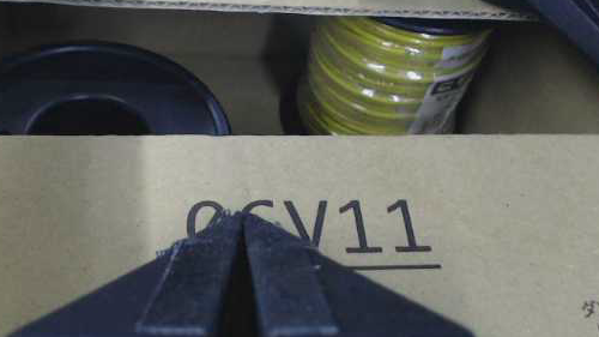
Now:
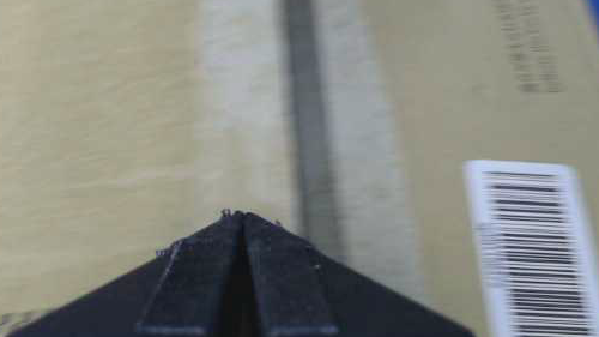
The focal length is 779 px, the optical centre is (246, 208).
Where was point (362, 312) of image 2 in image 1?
on the gripper
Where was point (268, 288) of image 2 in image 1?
on the gripper
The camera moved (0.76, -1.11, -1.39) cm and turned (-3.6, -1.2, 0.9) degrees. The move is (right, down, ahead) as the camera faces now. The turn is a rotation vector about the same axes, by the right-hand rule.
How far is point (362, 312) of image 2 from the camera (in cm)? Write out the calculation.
In image 1: it moves with the camera, so can't triangulate
Estimated depth ≈ 10.2 cm
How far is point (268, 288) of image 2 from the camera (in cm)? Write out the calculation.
In image 1: it moves with the camera, so can't triangulate
Estimated depth ≈ 11.0 cm
